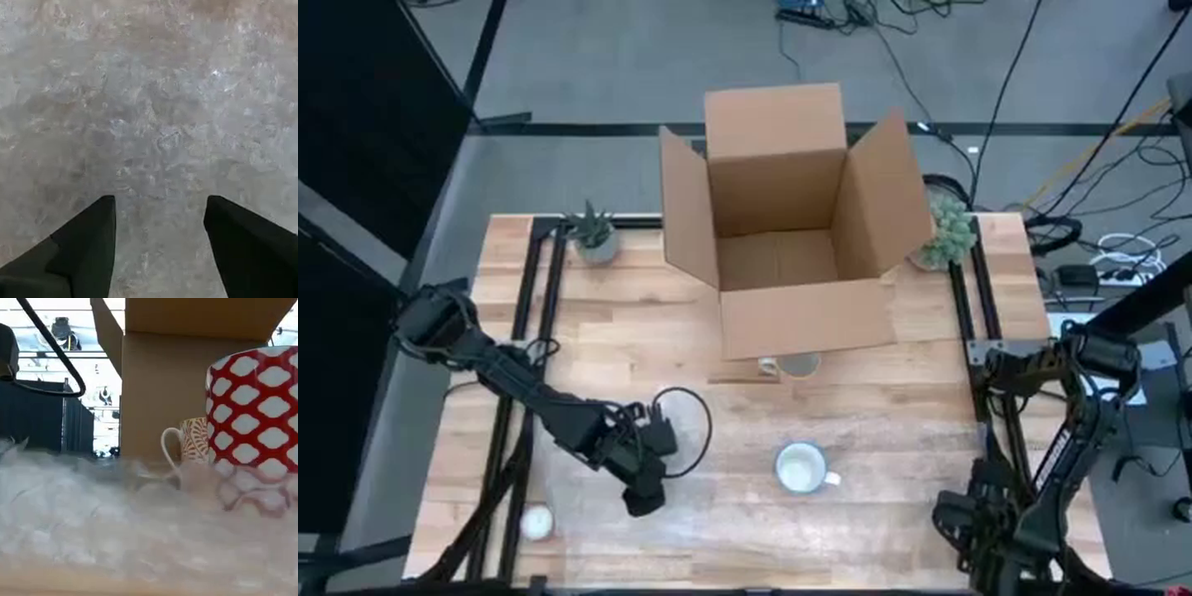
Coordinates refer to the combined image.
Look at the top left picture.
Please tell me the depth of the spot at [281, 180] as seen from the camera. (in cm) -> 14.2 cm
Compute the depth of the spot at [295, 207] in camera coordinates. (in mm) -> 144 mm
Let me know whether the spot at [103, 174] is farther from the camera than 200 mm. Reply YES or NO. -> NO
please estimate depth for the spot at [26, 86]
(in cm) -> 11.4 cm
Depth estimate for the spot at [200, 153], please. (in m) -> 0.133 m
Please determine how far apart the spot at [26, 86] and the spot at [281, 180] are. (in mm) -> 111 mm
